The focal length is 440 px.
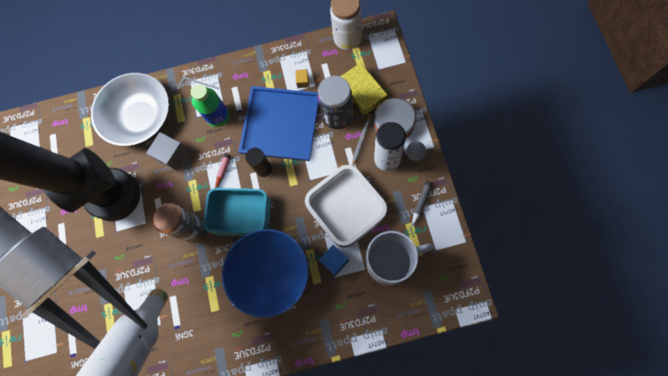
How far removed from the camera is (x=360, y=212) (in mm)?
875

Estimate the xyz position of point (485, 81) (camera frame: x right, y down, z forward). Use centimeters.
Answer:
(56.9, -40.0, 165.2)

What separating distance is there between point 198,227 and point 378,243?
0.344 metres

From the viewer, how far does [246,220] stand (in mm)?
886

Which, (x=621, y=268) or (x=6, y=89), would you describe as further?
(x=6, y=89)

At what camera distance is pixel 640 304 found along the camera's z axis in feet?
4.647

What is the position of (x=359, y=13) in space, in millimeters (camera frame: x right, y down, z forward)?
(51, -347, 877)

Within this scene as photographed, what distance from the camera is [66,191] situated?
0.744 meters

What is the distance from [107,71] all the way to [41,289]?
1.474 meters

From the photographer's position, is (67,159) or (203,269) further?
(203,269)

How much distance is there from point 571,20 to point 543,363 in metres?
1.266

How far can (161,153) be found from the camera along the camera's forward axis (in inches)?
34.81

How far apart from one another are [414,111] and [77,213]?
0.720 metres

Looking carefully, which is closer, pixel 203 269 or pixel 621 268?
pixel 203 269

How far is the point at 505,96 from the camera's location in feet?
5.351

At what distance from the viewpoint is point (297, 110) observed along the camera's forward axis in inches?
37.02

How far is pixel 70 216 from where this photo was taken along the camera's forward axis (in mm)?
916
